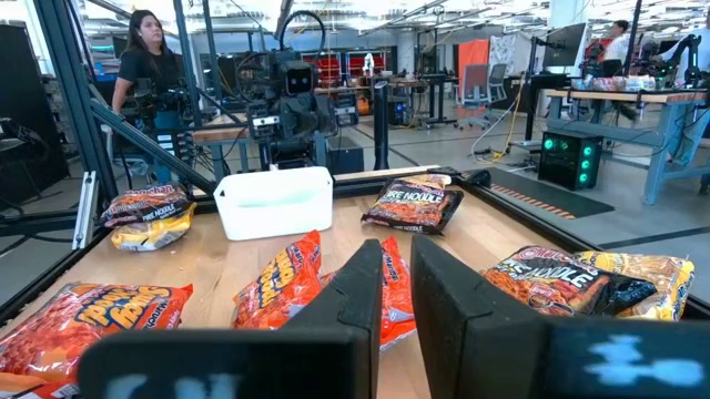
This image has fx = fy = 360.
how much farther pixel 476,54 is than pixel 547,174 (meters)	1.18
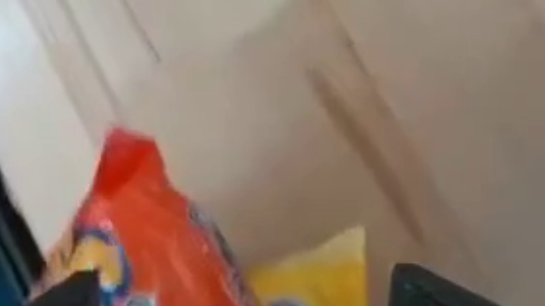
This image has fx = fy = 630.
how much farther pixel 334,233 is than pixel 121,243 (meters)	0.07
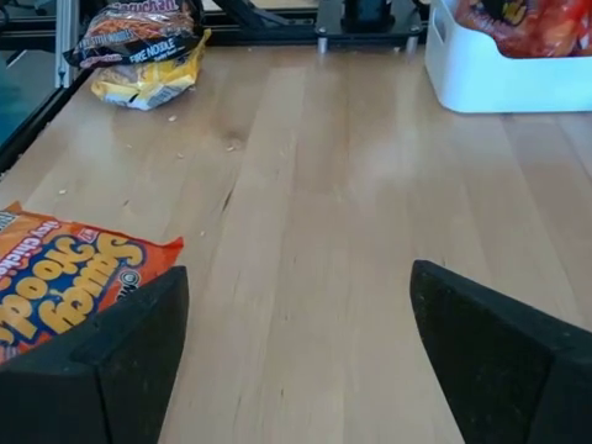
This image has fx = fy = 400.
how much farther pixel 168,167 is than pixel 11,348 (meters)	0.20
